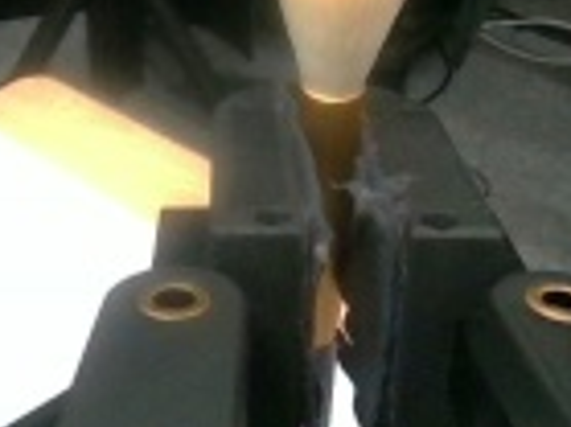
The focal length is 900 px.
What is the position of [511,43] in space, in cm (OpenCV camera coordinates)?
(51.3, -39.1, 204.4)

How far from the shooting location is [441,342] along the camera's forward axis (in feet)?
0.269

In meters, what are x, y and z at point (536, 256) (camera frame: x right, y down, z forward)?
(0.417, 0.069, 1.540)

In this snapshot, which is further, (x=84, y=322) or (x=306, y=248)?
(x=84, y=322)

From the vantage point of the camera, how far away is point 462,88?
189.6cm

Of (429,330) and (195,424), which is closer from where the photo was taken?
(195,424)

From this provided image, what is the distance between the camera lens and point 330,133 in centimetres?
9.8

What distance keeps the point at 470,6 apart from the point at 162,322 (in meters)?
1.760

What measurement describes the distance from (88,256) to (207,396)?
495 mm

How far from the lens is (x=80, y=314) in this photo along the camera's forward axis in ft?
1.673

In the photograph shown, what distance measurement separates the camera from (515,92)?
6.232 ft

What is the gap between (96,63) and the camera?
1731 millimetres

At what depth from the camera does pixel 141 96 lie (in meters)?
1.779

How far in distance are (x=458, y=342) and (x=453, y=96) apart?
1.846m

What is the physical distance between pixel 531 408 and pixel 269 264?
0.025m

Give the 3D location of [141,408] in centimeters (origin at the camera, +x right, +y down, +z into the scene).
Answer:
(-1.0, 1.3, 6.1)

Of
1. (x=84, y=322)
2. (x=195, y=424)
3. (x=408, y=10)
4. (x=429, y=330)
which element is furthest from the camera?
(x=408, y=10)

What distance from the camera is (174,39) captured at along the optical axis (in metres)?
1.617

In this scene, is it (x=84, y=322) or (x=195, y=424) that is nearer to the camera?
(x=195, y=424)

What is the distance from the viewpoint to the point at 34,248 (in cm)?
54.5

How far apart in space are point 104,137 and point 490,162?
3.876ft

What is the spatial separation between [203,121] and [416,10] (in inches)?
19.19

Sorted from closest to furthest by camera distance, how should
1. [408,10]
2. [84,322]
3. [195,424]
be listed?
[195,424], [84,322], [408,10]
